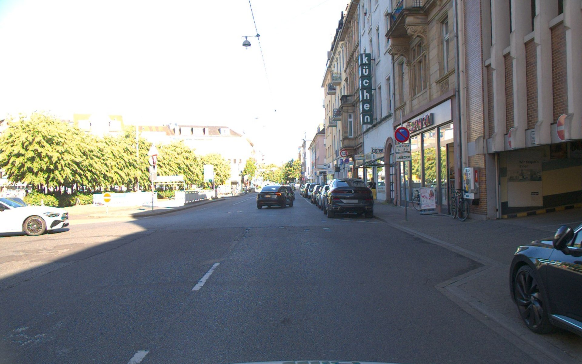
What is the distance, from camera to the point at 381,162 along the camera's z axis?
111 ft

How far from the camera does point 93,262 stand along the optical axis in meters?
10.4

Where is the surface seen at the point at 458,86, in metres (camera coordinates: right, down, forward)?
(6.03, -3.26, 18.19)

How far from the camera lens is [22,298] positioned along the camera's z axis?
7122 mm

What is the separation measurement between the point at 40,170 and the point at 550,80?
3555 cm

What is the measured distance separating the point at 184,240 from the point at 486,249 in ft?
26.0

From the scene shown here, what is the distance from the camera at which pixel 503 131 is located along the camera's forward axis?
14815 mm

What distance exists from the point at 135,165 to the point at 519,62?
168 ft

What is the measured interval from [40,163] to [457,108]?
30.6 m

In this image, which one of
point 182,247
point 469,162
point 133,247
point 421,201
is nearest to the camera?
point 182,247

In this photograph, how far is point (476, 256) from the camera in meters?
10.0

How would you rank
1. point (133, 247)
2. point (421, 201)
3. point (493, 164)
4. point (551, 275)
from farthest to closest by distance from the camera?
point (421, 201), point (493, 164), point (133, 247), point (551, 275)

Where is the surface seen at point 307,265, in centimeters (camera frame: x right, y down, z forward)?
(22, 154, 916)

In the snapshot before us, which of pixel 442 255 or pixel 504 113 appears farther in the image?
pixel 504 113

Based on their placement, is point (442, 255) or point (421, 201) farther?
point (421, 201)

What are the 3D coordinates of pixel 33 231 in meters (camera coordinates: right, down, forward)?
(-9.17, 1.76, 17.10)

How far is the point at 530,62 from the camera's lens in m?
13.3

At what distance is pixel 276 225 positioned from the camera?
1804cm

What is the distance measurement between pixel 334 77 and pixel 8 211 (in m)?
44.9

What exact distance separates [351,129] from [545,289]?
42.6 meters

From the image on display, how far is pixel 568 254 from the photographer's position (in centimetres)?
450

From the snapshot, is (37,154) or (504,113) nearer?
(504,113)

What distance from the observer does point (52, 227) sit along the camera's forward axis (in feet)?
56.2
